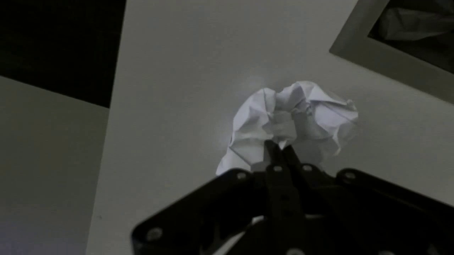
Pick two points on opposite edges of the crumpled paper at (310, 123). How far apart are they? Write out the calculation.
True span ≈ 8.0 cm
Endpoints: (232, 130), (357, 119)
Span in pixels = √((357 - 232)² + (130 - 119)²) = 125 px
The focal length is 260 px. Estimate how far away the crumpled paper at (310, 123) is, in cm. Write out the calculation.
Distance from the camera = focal length · true span / span in pixels = 260 · 8.0 / 125 = 16.6 cm
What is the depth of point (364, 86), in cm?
18.6
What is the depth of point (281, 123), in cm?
16.7
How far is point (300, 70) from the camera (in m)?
0.178
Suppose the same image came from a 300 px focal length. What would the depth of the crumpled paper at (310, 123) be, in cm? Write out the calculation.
Distance from the camera = focal length · true span / span in pixels = 300 · 8.0 / 125 = 19.2 cm
